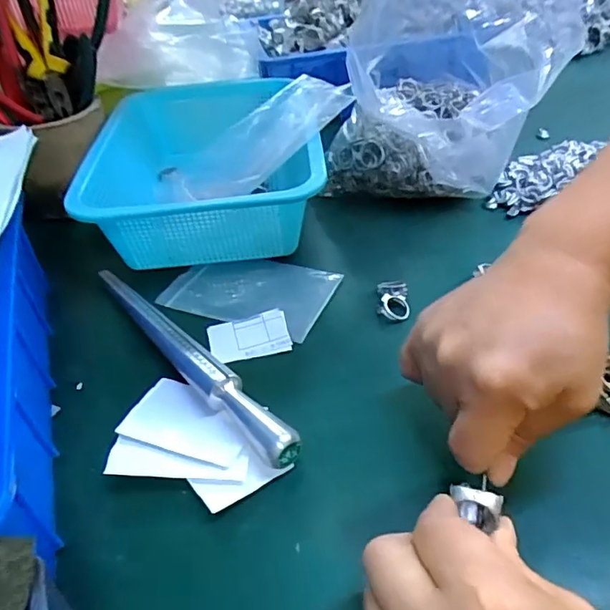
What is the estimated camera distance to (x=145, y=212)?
359 mm

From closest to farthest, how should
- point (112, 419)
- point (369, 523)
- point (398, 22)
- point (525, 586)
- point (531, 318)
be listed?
point (525, 586) < point (531, 318) < point (369, 523) < point (112, 419) < point (398, 22)

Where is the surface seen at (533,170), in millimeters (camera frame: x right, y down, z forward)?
(209, -124, 475)

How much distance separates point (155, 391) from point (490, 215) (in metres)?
0.320

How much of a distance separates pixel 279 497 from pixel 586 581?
0.144 m

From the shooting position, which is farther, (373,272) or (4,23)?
(4,23)

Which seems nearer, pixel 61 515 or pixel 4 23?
pixel 61 515

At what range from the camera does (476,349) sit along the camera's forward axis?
0.225 m

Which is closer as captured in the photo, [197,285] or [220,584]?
[220,584]

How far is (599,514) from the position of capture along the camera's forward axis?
250mm

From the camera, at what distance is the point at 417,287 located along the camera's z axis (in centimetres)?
38.3

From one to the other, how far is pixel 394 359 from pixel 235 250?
0.160 metres

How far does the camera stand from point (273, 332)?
1.179 feet

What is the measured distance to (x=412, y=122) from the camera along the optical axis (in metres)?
0.448

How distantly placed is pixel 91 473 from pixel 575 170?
1.449 ft

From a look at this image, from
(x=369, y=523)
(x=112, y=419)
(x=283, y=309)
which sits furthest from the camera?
(x=283, y=309)

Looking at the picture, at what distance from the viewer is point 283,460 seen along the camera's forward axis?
0.887ft

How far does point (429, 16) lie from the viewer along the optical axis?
62.8cm

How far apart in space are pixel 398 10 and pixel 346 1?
73 millimetres

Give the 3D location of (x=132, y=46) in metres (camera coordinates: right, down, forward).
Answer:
(-0.211, -0.316, 0.633)

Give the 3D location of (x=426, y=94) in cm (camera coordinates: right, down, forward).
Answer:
(11.5, -20.0, 49.2)

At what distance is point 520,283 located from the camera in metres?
0.239
